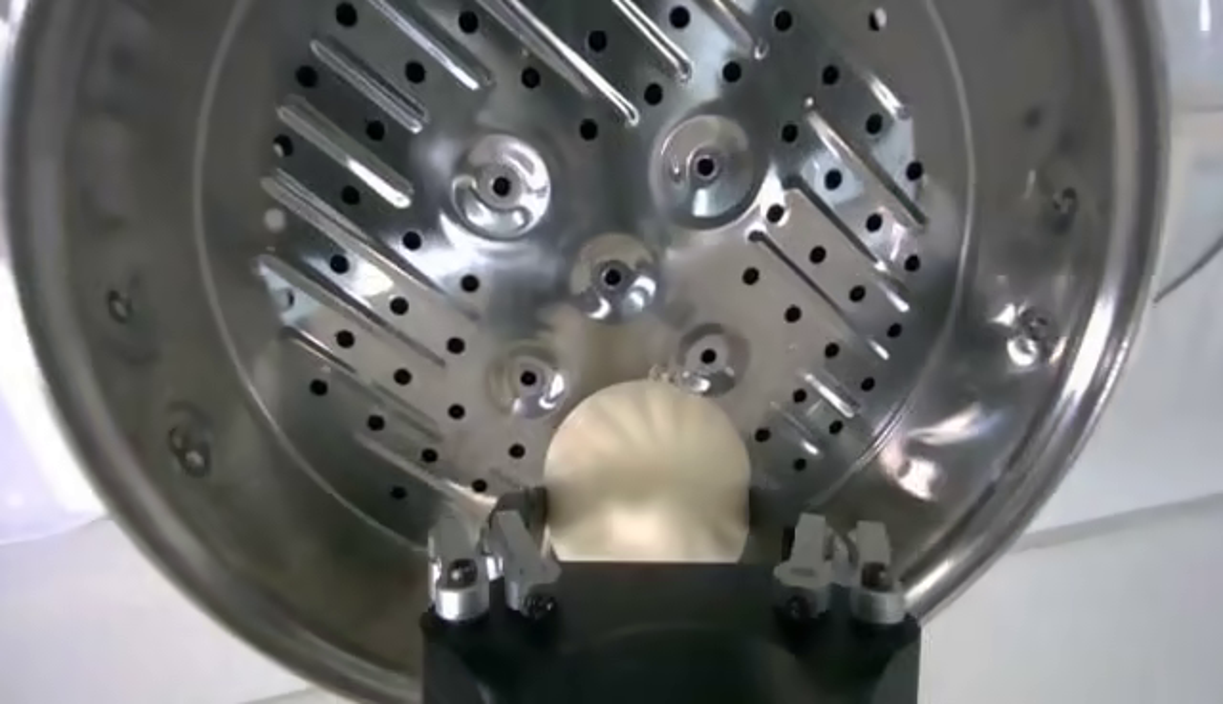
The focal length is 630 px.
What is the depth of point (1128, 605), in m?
0.442
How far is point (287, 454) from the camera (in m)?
0.241
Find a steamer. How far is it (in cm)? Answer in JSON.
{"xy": [918, 289], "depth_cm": 24.9}
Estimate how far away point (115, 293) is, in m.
0.170
